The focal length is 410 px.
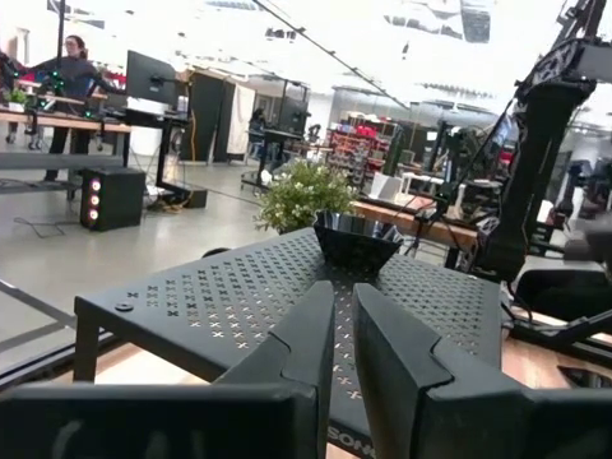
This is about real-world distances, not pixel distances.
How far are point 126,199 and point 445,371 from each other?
3802 mm

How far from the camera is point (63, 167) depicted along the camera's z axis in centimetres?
336.5

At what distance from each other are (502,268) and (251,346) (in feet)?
1.95

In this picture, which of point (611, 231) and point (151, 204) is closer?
point (611, 231)

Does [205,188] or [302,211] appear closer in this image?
[302,211]

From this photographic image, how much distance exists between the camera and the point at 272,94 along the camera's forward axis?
5.31 meters

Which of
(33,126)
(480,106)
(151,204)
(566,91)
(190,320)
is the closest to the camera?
(190,320)

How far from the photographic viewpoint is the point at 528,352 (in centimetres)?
65.6

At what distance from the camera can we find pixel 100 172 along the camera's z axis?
3306 mm

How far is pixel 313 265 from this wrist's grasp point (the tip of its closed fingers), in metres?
0.27

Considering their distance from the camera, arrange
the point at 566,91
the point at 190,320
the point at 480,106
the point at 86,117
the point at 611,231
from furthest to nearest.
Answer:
1. the point at 480,106
2. the point at 86,117
3. the point at 566,91
4. the point at 611,231
5. the point at 190,320

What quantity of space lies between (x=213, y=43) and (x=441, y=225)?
4.49 meters

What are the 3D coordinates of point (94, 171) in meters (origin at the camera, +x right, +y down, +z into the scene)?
(-1.684, -0.463, 3.312)

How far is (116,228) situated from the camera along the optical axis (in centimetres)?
353.2

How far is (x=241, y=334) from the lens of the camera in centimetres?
23.3

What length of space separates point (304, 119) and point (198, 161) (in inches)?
56.57

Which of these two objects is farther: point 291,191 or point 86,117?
point 86,117

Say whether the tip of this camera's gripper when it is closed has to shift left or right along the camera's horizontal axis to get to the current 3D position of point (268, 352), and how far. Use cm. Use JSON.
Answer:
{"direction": "left", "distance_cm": 1.8}

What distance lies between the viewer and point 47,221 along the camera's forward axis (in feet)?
11.18

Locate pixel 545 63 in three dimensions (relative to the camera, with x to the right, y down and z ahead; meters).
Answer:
(0.353, -0.246, 0.600)

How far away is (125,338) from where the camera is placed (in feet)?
0.74

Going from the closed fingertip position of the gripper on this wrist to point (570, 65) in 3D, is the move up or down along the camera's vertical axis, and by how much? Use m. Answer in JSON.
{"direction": "up", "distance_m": 0.240}

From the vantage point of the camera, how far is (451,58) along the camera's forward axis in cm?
467.6

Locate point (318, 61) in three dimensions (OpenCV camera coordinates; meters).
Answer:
(0.150, -2.056, 5.068)

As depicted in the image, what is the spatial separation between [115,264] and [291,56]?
348.3 cm

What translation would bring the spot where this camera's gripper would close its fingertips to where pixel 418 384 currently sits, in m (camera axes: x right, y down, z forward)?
(0.005, 0.003, -0.048)

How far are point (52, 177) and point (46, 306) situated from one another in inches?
78.86
